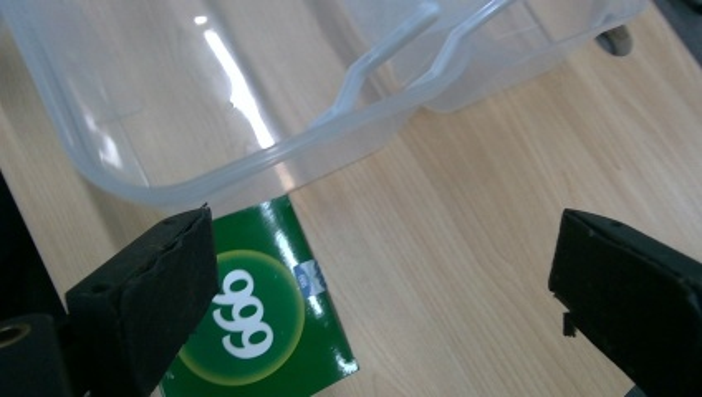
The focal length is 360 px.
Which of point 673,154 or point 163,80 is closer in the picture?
point 163,80

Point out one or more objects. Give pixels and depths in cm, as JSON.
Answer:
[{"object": "carton", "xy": [257, 320], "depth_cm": 15.2}]

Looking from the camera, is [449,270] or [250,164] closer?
[250,164]

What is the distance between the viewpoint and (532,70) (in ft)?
0.996

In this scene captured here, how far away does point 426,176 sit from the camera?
11.03 inches

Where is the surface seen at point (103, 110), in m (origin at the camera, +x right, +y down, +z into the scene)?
(-0.164, -0.059, 0.237)

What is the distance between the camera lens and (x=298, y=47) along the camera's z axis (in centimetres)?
28.4

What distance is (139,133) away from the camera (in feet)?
0.785

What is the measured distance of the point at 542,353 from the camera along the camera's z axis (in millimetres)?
266

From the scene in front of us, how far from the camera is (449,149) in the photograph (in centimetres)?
29.1

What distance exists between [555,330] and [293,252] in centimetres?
22.7

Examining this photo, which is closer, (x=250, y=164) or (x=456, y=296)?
(x=250, y=164)

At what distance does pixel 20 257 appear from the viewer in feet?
0.833

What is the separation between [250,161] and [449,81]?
111 mm

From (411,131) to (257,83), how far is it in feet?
0.406

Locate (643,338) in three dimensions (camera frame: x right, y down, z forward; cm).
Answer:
(5.4, 2.6, 6.6)

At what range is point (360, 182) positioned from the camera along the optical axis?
26.5 cm

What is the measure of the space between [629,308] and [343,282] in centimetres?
18.9
